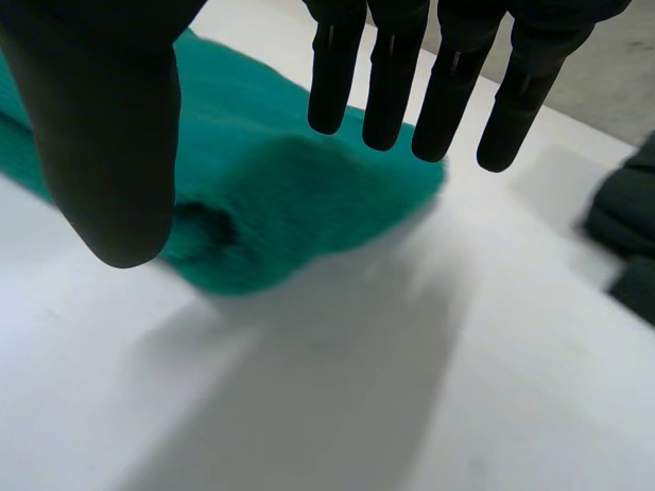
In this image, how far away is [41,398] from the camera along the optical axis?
0.128 metres

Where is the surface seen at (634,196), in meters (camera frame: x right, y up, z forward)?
(0.195, 0.031, 0.262)

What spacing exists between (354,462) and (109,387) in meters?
0.081

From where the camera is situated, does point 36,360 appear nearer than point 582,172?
Yes

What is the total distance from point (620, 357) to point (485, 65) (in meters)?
0.522

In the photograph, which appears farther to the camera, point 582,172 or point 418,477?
point 582,172

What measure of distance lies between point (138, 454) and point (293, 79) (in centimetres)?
32.5

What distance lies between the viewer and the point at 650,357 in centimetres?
21.9

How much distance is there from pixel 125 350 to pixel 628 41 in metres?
0.664

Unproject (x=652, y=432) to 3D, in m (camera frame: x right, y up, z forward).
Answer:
(0.142, -0.081, 0.182)

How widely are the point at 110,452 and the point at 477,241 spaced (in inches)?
8.46

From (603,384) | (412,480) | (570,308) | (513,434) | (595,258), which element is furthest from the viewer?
(595,258)

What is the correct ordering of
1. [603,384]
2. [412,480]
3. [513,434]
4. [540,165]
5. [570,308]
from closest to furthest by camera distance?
[412,480], [513,434], [603,384], [570,308], [540,165]

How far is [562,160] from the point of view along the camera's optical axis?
0.416m

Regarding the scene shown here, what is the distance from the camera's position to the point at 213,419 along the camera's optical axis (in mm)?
132

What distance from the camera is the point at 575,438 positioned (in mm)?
167

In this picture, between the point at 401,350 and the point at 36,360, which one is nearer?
the point at 36,360

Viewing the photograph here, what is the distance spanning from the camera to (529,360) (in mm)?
193

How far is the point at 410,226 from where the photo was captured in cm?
24.6

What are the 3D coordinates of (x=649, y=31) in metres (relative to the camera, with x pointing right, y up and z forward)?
(0.400, 0.267, 0.513)

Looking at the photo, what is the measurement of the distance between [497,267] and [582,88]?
1.572 feet

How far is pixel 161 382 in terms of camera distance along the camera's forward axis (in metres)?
0.136

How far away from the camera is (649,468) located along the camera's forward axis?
16.7cm
